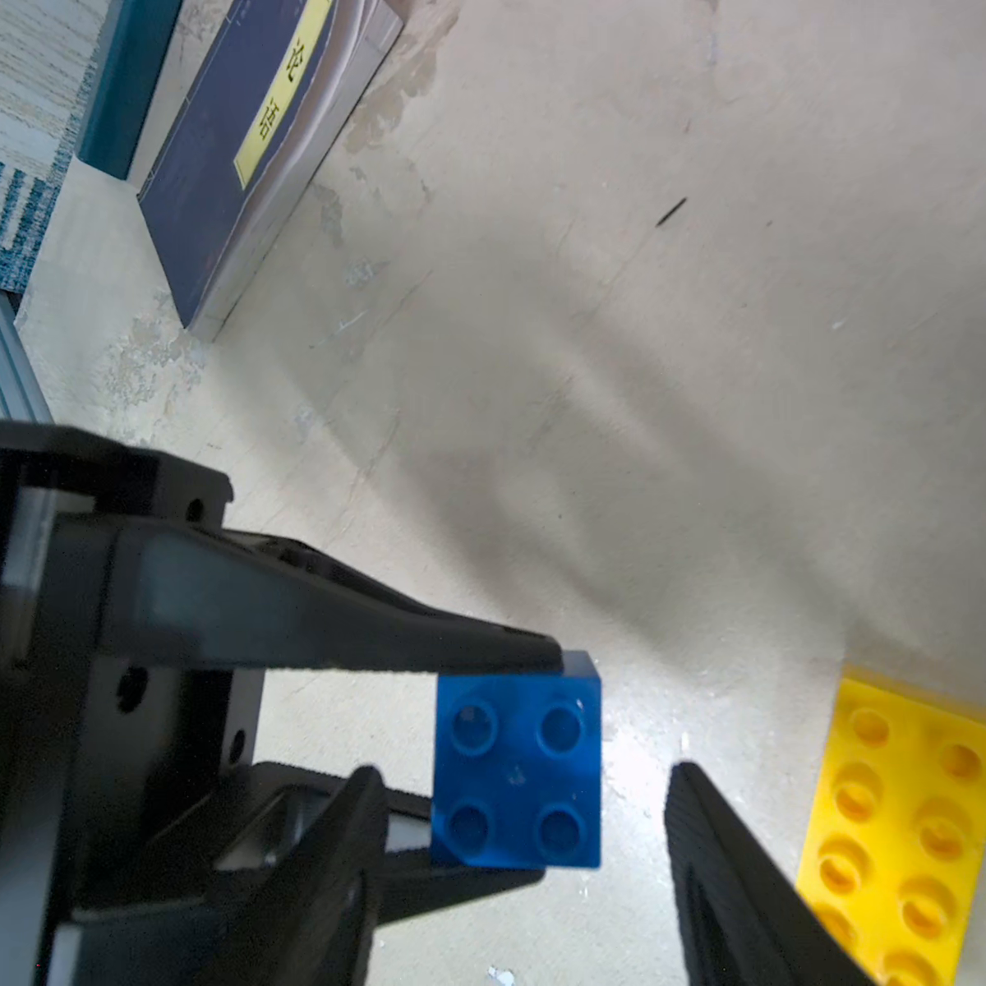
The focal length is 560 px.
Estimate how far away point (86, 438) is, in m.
0.101
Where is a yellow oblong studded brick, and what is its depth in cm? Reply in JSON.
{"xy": [915, 751], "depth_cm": 12.3}
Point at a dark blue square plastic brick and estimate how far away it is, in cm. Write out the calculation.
Location: (515, 799)
Opposite edges: (435, 758), (601, 760)
Span in pixels = √((601 − 435)² + (760 − 758)²) = 166 px
Real span ≈ 3.1 cm
Distance from the camera = focal length × real span / span in pixels = 560 × 3.1 / 166 = 10.5 cm
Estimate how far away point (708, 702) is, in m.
0.165
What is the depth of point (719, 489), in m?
0.167
